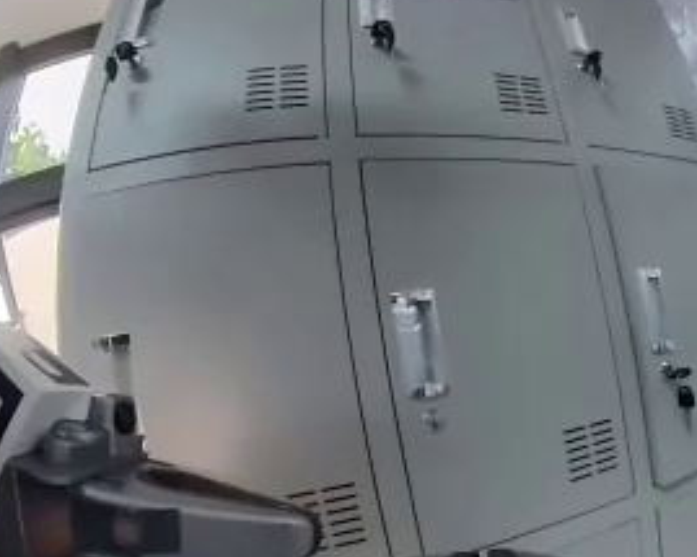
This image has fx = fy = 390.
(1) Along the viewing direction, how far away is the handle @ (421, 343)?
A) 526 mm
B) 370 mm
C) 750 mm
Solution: B)
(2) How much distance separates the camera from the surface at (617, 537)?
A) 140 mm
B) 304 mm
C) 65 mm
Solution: B)
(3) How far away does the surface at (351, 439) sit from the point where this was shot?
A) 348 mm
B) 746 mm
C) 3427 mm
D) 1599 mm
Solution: A)
